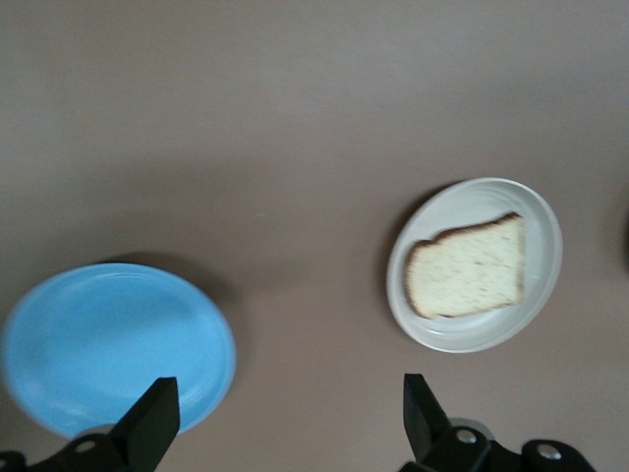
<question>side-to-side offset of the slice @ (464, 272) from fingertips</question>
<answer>right: 0.167 meters</answer>
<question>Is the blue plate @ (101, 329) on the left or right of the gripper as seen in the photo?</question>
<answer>left</answer>
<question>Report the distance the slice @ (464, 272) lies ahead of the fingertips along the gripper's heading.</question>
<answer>0.245 meters</answer>
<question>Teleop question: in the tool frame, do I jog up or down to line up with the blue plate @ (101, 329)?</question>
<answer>down</answer>
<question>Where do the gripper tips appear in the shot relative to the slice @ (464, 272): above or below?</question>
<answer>below</answer>
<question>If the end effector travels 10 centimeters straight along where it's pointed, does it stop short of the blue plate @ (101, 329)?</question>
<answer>yes</answer>
